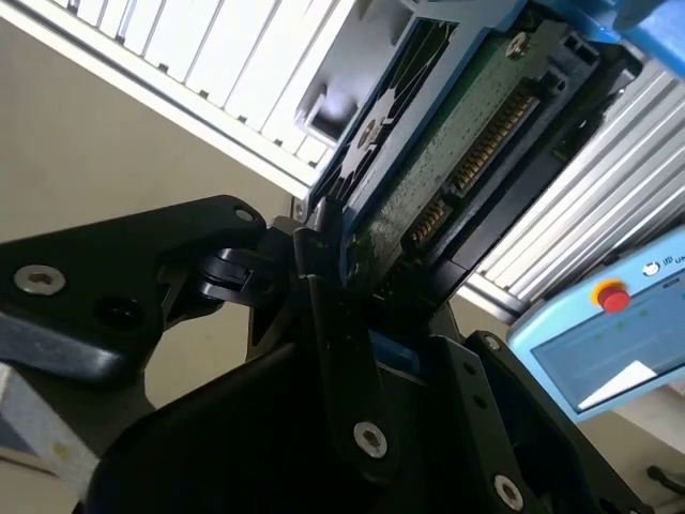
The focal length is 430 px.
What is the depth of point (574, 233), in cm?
46.8
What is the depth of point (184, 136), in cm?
121.3
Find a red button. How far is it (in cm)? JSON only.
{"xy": [614, 299], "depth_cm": 44.4}
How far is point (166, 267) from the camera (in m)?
0.087
